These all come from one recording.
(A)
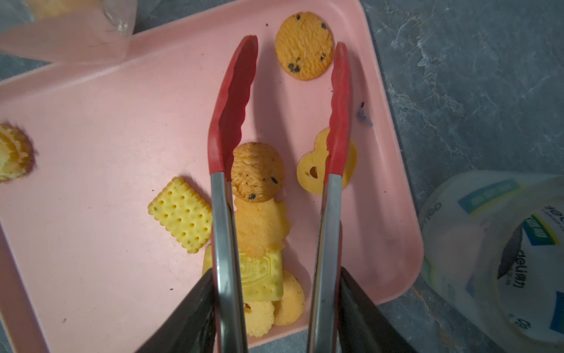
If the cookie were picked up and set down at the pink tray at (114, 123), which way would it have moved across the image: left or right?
Left
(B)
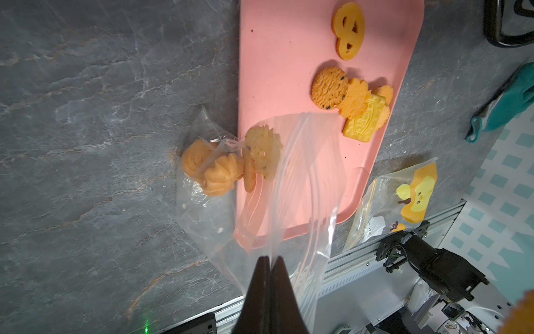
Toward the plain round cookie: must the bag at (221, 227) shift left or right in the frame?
Right
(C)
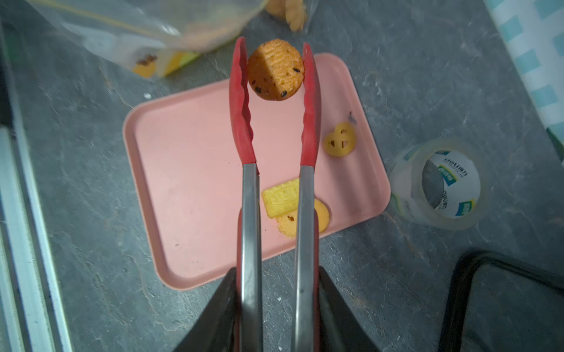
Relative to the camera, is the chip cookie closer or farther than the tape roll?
Closer
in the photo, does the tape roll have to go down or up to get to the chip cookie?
Up
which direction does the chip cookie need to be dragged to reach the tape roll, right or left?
Right
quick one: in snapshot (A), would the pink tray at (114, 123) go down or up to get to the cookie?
Up
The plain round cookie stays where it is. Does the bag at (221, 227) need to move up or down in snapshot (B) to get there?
Up
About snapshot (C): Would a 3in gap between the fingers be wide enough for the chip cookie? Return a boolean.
True
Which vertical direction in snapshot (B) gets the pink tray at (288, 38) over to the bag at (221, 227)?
Down
